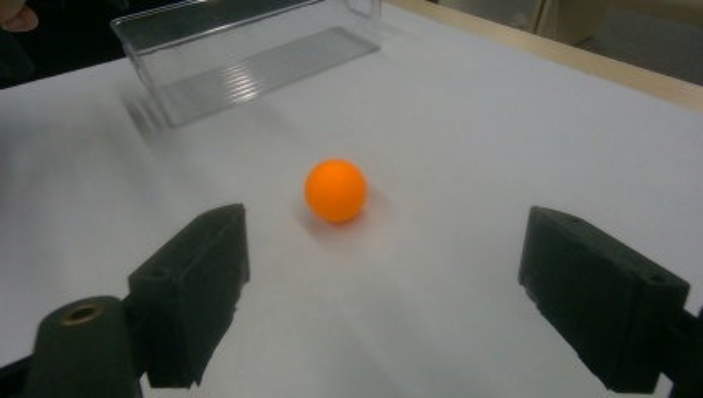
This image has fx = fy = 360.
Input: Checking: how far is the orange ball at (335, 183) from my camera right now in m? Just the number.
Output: 0.220
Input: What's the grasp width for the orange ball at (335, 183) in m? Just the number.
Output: 0.037
